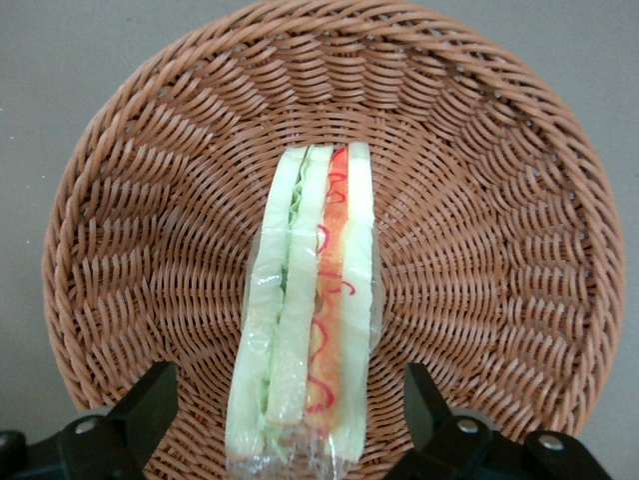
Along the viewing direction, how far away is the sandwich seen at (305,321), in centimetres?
The sandwich seen at (305,321) sits about 14.3 cm away.
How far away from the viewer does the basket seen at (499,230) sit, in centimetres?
The camera is 22.9 cm from the basket seen at (499,230).
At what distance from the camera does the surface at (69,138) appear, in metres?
0.238 m.
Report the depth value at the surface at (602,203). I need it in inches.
About 7.2 in.
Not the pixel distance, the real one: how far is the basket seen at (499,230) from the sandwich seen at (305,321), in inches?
roughly 5.7 in
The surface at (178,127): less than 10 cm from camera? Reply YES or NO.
NO.
